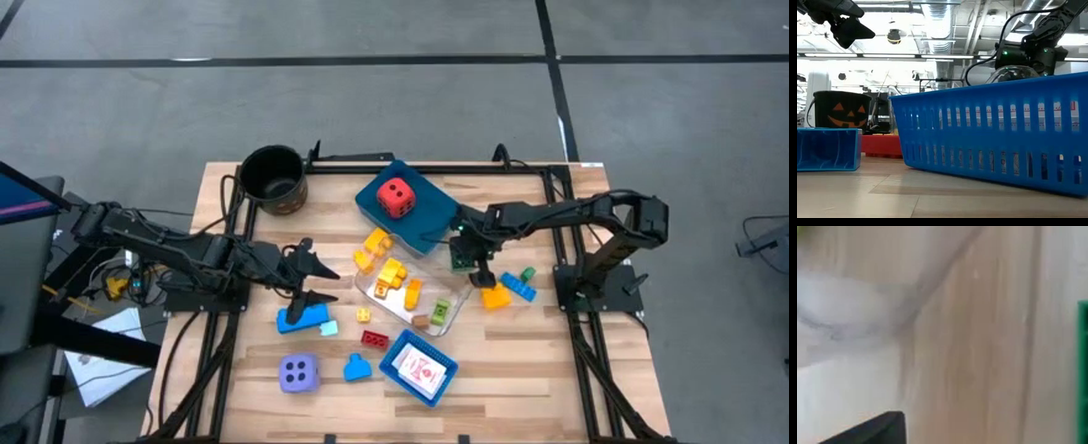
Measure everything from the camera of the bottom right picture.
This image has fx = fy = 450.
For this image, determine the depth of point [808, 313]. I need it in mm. 154 mm.
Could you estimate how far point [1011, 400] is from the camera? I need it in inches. 5.2 in.
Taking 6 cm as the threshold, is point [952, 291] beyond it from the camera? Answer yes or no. Yes.
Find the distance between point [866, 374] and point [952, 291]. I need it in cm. 3.8 cm.
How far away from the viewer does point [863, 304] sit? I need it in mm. 148 mm.
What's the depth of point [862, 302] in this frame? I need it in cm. 14.8 cm.
